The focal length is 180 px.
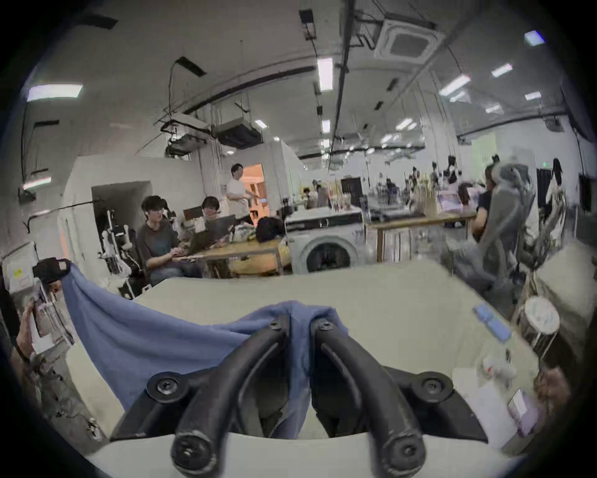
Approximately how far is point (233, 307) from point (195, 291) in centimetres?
40.8

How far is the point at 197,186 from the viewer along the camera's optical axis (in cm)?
544.5

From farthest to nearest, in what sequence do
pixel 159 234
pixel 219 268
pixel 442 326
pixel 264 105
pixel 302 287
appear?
pixel 264 105 → pixel 219 268 → pixel 159 234 → pixel 302 287 → pixel 442 326

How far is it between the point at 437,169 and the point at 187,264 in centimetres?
573.5

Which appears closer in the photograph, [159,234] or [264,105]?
[159,234]

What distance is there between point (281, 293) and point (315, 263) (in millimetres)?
621

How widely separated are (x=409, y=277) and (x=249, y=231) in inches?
45.90

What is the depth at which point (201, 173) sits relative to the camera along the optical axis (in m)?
5.471

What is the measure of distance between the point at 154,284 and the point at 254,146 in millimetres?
5799

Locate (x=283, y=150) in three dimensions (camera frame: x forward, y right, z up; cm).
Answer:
(587.8, -54.4, 322.3)

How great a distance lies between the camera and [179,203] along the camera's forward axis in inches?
183.88

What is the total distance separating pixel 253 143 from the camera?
5571 millimetres

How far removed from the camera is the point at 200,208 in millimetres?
5191

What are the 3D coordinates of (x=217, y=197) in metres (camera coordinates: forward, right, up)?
(5.733, -2.861, 1.490)

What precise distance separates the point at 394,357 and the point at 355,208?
1.120m

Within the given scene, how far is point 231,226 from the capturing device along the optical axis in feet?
4.603

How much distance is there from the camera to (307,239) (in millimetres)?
1322

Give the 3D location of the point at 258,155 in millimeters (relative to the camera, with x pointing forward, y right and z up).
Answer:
(5791, -1418, 3001)

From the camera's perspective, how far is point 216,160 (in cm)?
555.9

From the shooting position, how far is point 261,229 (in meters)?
1.301

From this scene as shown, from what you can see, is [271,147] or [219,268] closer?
[219,268]

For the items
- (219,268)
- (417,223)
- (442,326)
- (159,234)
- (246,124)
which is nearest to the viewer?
(442,326)

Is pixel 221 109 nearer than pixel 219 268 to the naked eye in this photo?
No
